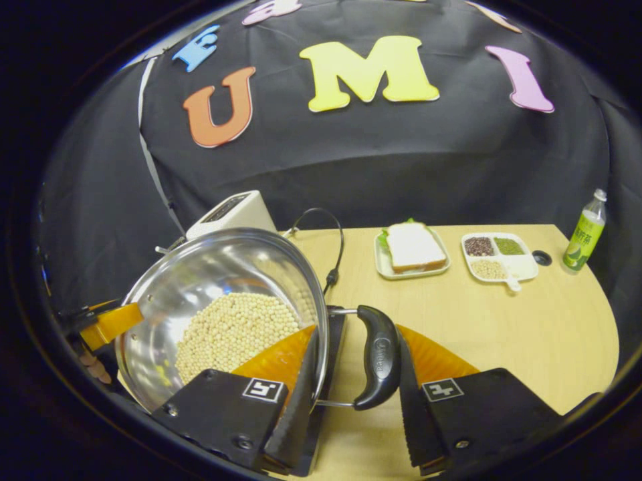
Could you estimate how far point (238, 238) is from the camera (centimetres)? Roughly is fine. Tell me briefly.
=> Roughly 24 centimetres from the viewpoint.
What's the distance from my viewpoint to point (261, 399) (centimetres)? Roughly is fine. Tell me briefly.
=> 6 centimetres from the camera.
how far point (481, 104) from point (342, 388)
(in centimetres) Roughly is fine. Tell me briefly.
=> Roughly 79 centimetres.
Could you check if point (459, 133) is closer to the camera than 81 centimetres? Answer yes or no.
=> yes
So how far away from us is point (342, 388) in this picture (centimetres)? Roughly is fine. Tell me briefly.
=> Estimated at 23 centimetres.
farther from camera: point (425, 282) or point (376, 385)? Tell me briefly.
=> It's point (425, 282).
What is the depth value of point (481, 104) (centimetres)? Roughly is fine. Tell me briefly.
=> The camera is 35 centimetres from point (481, 104).
Give me the direct distance from point (376, 385) to point (425, 282). (in centimetres) Roughly is fine. Tell me briefly.
=> I'd say 33 centimetres.
